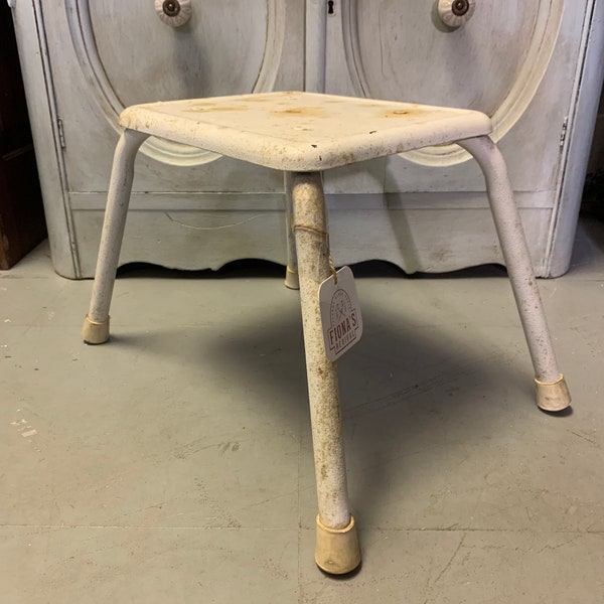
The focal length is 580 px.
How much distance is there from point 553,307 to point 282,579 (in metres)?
0.67

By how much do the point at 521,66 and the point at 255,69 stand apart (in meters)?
0.43

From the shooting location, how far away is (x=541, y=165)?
982 millimetres

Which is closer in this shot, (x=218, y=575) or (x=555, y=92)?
(x=218, y=575)

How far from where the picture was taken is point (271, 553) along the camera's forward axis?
1.66 feet

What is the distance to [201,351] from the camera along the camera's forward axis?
2.69 feet

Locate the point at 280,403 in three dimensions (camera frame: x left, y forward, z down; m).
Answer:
(0.03, 0.71, 0.12)

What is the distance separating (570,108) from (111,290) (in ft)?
2.55

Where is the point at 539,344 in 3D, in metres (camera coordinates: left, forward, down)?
(-0.28, 0.67, 0.05)

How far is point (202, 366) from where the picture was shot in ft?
2.57

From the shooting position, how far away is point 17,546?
1.68ft

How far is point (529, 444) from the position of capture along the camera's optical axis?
0.64m

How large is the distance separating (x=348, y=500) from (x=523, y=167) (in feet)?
2.32

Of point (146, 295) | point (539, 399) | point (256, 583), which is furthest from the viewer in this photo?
point (146, 295)

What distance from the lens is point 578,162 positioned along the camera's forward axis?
38.8 inches

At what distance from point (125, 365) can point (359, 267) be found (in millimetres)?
519

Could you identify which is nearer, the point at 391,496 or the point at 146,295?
the point at 391,496

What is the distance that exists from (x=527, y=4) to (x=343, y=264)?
20.0 inches

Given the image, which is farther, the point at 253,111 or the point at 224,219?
the point at 224,219

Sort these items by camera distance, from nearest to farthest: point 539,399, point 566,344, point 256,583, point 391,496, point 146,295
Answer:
point 256,583 → point 391,496 → point 539,399 → point 566,344 → point 146,295

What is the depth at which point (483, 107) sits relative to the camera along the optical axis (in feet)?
3.17

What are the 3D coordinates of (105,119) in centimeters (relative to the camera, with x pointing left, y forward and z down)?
(32, 94, -30)

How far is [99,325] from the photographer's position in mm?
824
